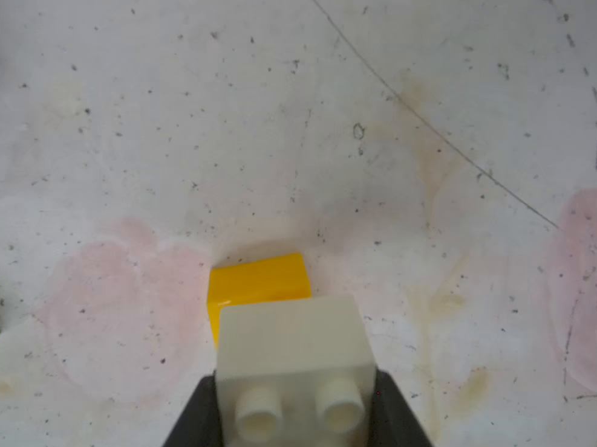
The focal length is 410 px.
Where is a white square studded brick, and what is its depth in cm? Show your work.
Location: (297, 363)
Endpoints: (218, 405), (372, 388)
Span in pixels = sqrt((372 - 218)^2 + (405 - 388)^2) = 155 px
Actual span: about 3.2 cm
Depth = focal length * actual span / span in pixels = 410 * 3.2 / 155 = 8.5 cm
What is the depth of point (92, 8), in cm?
11.4
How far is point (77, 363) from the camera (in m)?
0.142
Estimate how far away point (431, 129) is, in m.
0.137
